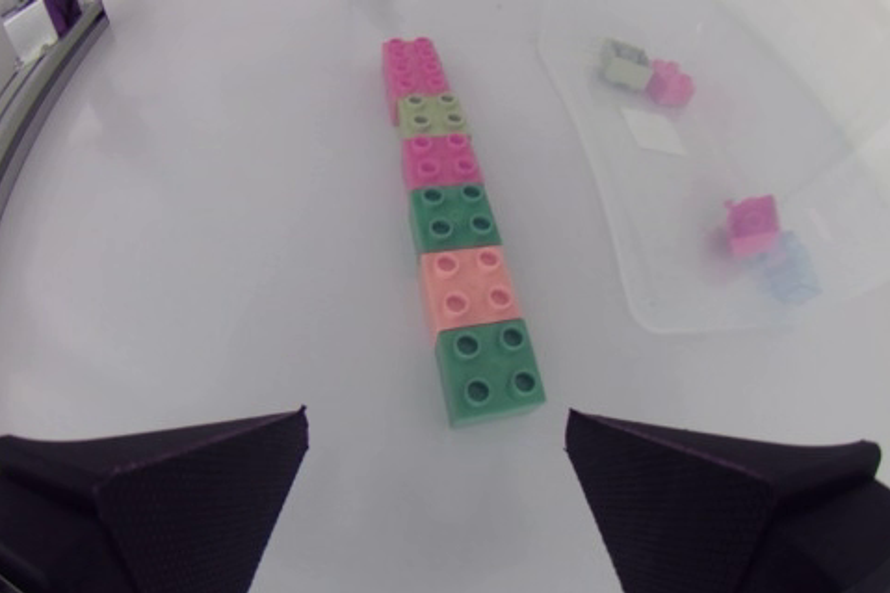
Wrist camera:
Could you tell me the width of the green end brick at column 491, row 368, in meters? 0.033 meters
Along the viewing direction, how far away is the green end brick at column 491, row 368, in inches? 5.5 inches
